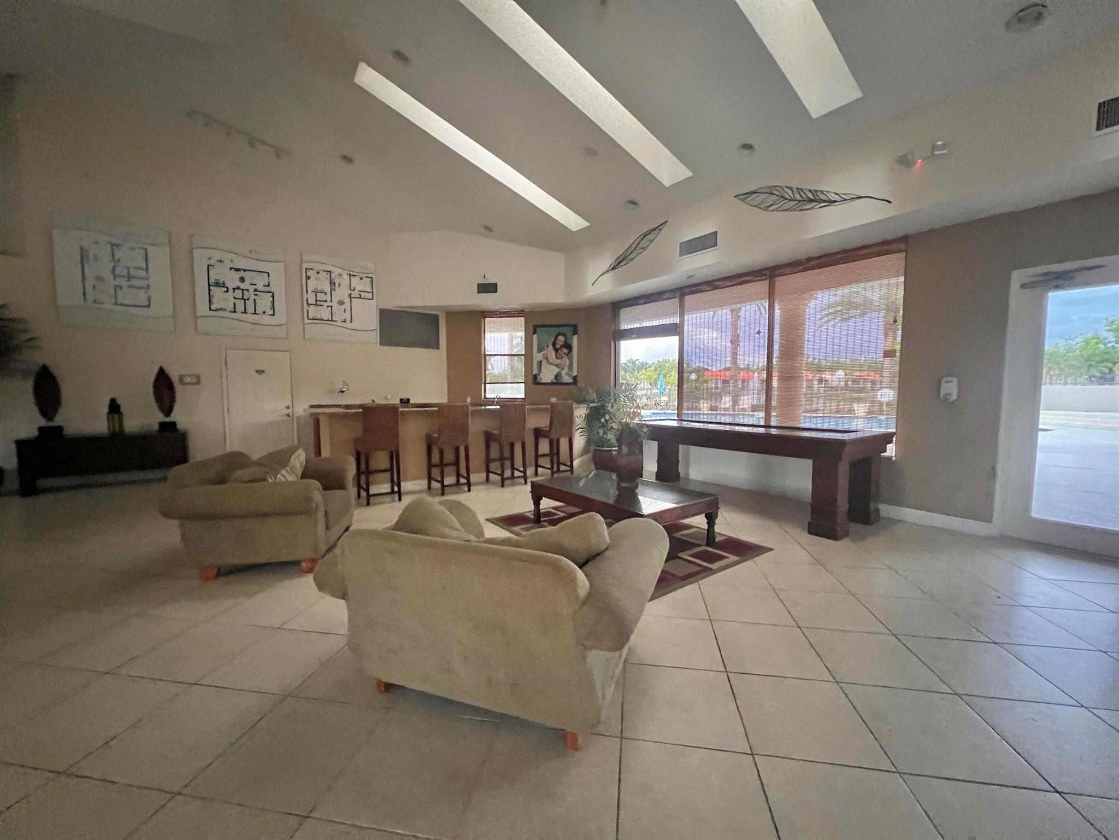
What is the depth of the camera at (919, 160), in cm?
355.4
